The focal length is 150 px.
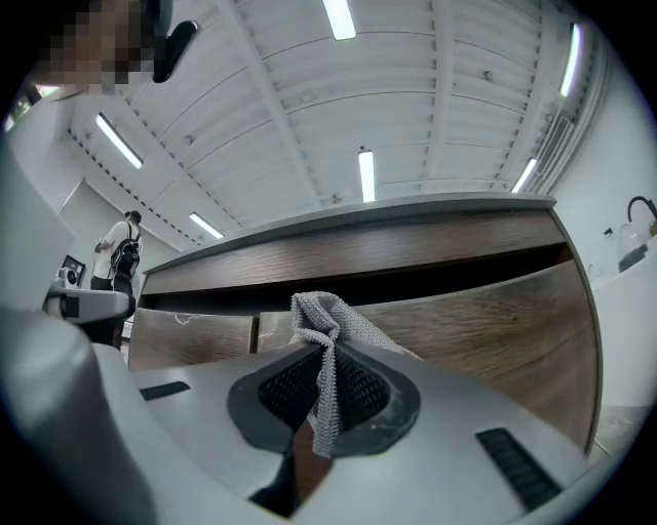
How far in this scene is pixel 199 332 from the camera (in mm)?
129

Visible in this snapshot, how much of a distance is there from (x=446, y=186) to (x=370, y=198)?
1561 mm

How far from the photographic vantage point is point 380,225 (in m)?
0.128

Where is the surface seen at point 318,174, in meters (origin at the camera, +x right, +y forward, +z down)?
(-0.161, 2.178, -1.373)

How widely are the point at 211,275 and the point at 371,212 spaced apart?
7.26 inches

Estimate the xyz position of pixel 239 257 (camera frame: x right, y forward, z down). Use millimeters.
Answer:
(-97, 154, -7)

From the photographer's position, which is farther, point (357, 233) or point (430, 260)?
point (357, 233)

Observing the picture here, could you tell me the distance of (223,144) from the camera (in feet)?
5.100

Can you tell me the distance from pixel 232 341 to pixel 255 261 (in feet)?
0.259

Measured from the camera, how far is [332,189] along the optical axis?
243.4cm

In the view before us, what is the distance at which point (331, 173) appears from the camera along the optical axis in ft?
7.139

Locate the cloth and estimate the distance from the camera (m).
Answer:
(324, 326), 0.100 m

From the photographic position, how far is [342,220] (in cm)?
13.4

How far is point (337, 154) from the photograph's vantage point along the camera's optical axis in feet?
6.188

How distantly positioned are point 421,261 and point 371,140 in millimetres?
2336

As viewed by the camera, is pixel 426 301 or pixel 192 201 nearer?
pixel 426 301

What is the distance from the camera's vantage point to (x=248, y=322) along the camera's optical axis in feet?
0.408

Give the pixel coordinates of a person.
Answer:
(105, 263)

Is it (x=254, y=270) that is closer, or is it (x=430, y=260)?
(x=430, y=260)
